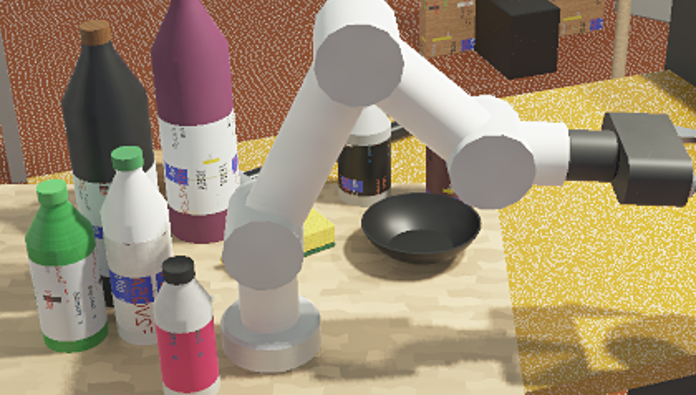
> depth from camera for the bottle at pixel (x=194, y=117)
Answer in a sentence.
The camera is separated from the bottle at pixel (x=194, y=117) by 1.26m.
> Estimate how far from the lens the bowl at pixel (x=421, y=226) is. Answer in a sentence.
From the lens, the bowl at pixel (x=421, y=226) is about 1.35m away.
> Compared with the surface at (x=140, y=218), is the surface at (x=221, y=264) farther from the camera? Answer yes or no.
yes
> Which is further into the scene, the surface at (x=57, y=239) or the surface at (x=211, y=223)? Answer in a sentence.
Depth comparison of the surface at (x=57, y=239) and the surface at (x=211, y=223): the farther is the surface at (x=211, y=223).
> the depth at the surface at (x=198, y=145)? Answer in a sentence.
The surface at (x=198, y=145) is at a depth of 1.28m.
